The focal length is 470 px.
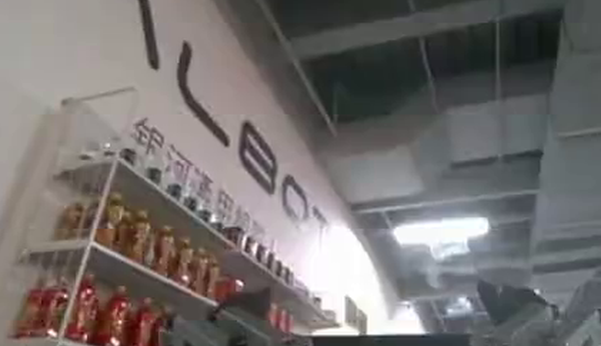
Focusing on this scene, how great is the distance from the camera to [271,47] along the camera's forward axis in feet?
13.743

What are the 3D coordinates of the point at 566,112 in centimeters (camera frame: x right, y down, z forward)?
(212.0, -48.6, 355.2)

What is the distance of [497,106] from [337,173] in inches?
69.38

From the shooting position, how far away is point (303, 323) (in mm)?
3567

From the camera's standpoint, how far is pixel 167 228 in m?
2.108

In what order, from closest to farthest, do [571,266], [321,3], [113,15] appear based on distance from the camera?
[113,15], [321,3], [571,266]

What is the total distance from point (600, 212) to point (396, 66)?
283.6 cm

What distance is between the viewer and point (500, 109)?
14.267 feet

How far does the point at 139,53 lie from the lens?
100.56 inches

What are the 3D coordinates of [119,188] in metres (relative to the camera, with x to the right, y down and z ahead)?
(-0.687, 0.059, 1.902)

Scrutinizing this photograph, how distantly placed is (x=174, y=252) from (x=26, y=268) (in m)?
0.559

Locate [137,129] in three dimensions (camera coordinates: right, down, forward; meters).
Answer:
(-0.795, -0.214, 2.450)

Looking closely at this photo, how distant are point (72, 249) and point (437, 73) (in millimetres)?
3866

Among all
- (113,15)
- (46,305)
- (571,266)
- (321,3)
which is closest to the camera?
(46,305)

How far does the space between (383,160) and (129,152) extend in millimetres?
3215

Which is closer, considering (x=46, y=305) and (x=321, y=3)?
(x=46, y=305)

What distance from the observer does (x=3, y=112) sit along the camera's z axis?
181.2 centimetres

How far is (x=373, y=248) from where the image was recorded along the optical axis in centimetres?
660.4

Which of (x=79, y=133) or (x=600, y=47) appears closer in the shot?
(x=79, y=133)

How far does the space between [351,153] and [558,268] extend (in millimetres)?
3970

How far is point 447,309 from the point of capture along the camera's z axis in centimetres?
762.3

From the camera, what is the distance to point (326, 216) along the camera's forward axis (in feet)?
16.258

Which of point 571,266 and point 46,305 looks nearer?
point 46,305
